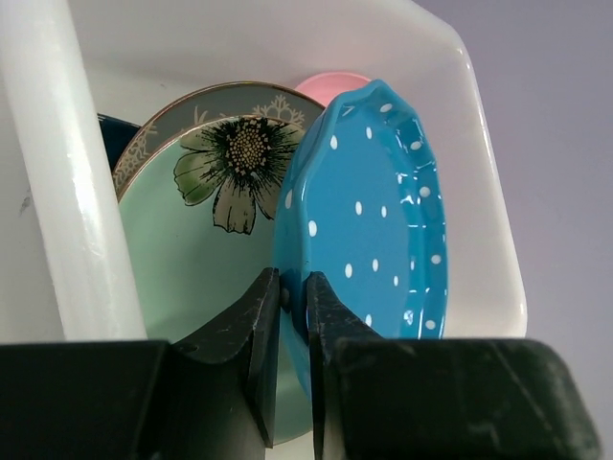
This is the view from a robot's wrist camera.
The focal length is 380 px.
| which farther pixel (x=402, y=25) vs pixel (x=573, y=325) | Pixel (x=573, y=325). |
| closest between pixel (x=6, y=233) and pixel (x=460, y=91) | Pixel (x=6, y=233). |
| pixel (x=20, y=266) z distance from camera | 0.186 metres. |
| Euclidean pixel (x=20, y=266)–pixel (x=460, y=91) | 0.385 metres. |
